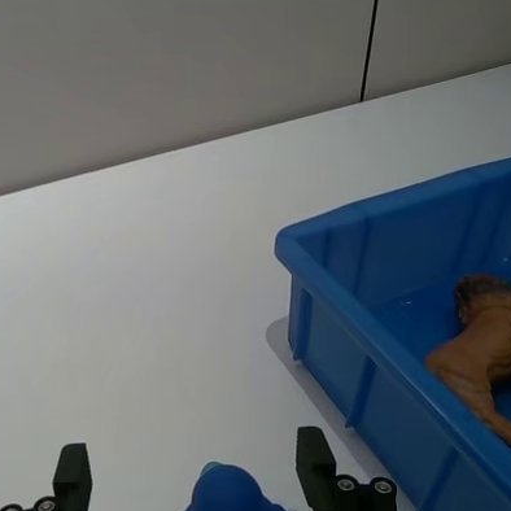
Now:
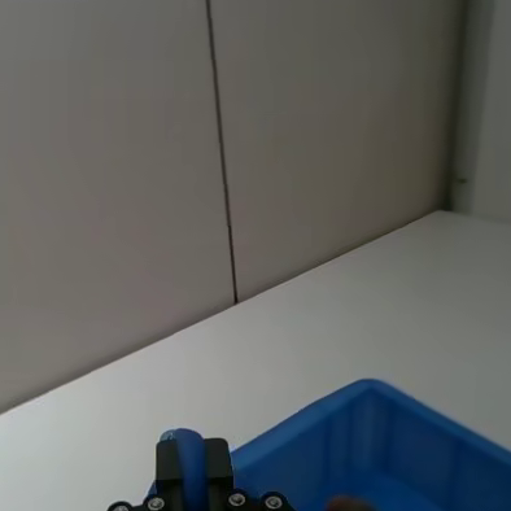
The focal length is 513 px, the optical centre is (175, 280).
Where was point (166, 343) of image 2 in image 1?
[276, 132]
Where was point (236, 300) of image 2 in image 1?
[363, 98]
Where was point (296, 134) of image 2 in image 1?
out of view
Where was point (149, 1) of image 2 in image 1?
out of view
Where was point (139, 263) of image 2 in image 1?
[261, 28]
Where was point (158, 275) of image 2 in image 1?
[281, 49]
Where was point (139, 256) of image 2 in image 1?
[263, 18]
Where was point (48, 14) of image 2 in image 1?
out of view
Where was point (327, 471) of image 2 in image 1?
[460, 256]
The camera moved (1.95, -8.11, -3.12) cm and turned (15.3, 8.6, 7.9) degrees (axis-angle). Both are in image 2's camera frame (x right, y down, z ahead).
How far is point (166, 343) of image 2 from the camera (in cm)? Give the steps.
Match in image 1: (276, 132)
Lens distortion: small
Without the rotation = (276, 132) rotated by (-15.3, -8.6, -7.9) degrees = (184, 267)
Disparity in y = 267 - 343 = -76 px
Pixels from centre = 267 - 280 = -13 px
Depth = (focal length × move down - pixels from centre × move ahead) / disparity = (513 × (-8.11) - (-13) × (-3.12)) / (-76) = (-4160.43 - 40.56) / (-76) = -4200.99 / (-76) = 55.3 cm
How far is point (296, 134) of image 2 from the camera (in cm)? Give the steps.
Match in image 1: out of view, so can't triangulate
Depth ≈ 59.6 cm
